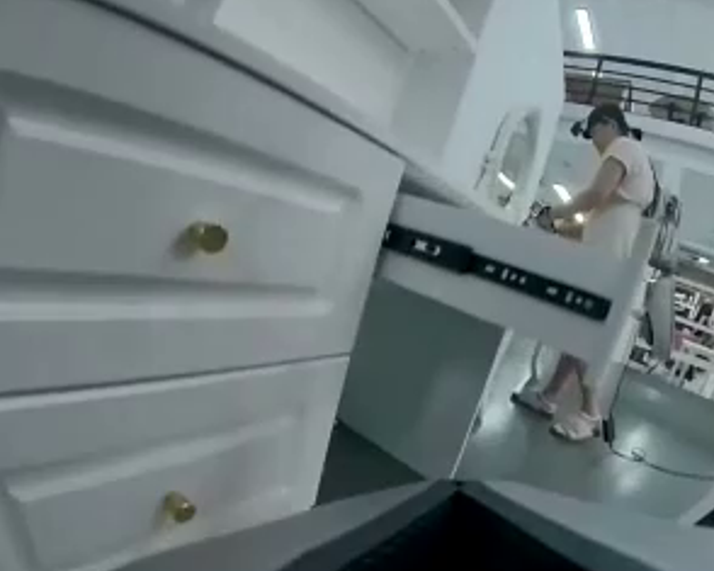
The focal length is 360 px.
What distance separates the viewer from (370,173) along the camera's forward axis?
337mm

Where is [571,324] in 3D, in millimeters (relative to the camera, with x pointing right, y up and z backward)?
(177, -32, -267)

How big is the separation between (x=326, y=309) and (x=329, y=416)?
123mm

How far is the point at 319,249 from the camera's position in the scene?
0.317 meters

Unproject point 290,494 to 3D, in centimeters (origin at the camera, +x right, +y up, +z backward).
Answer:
(-8.1, -22.6, -37.4)

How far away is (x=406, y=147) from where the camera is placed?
359mm

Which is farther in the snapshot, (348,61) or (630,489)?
(630,489)

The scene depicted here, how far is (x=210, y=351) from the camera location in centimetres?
26.7

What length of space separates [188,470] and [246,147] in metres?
0.246

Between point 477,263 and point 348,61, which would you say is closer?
point 477,263

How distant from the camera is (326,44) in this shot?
851 millimetres

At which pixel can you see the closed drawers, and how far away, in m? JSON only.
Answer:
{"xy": [129, 222], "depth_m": 0.209}

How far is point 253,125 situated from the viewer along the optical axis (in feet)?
0.812

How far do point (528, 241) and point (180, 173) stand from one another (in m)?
0.271

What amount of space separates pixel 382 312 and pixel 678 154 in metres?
3.556

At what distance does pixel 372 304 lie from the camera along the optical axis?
114.2 centimetres

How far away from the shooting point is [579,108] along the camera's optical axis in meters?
3.022

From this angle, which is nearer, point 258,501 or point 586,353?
point 586,353
